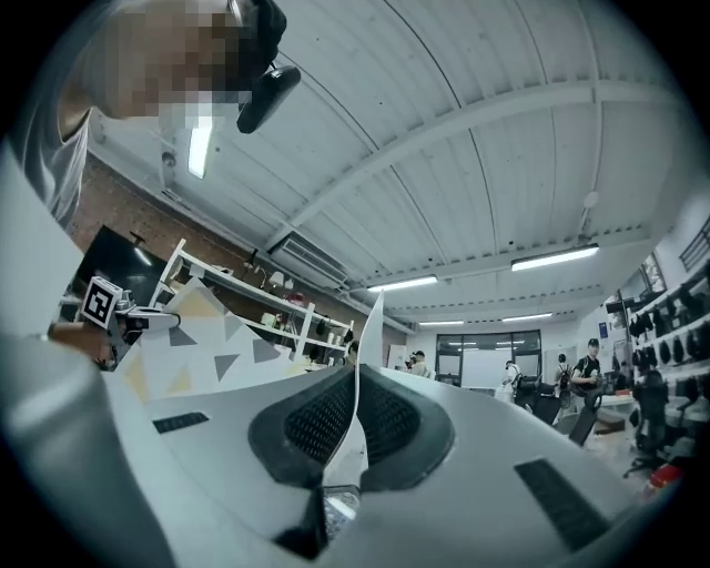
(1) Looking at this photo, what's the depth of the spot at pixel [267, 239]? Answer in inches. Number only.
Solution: 108.1
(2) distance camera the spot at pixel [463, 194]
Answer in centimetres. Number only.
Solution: 137.7
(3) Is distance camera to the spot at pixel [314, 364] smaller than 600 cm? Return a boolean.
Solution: true
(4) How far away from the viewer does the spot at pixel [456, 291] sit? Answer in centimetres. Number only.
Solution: 314.2
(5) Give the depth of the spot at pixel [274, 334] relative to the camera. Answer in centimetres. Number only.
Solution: 262.8
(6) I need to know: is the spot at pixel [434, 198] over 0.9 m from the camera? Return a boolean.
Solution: true
